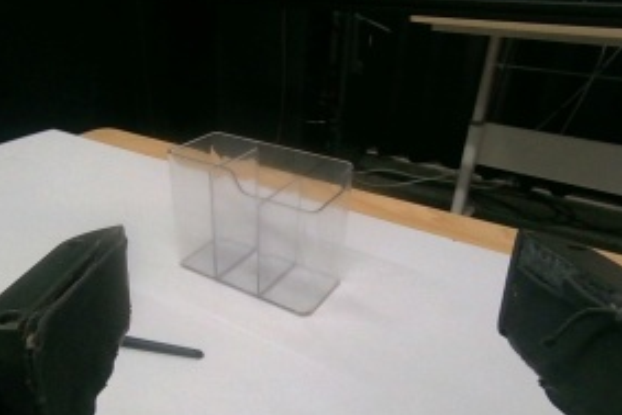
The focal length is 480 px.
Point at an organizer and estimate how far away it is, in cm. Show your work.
Position in the image: (262, 251)
Opposite edges: (173, 202), (340, 241)
Apparent span = √((340 − 173)² + (241 − 202)²) = 171 px
True span ≈ 13.2 cm
Depth = focal length × true span / apparent span = 480 × 13.2 / 171 = 37.1 cm
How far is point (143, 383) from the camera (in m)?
0.292
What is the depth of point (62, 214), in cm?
48.3
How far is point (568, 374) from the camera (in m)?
0.077
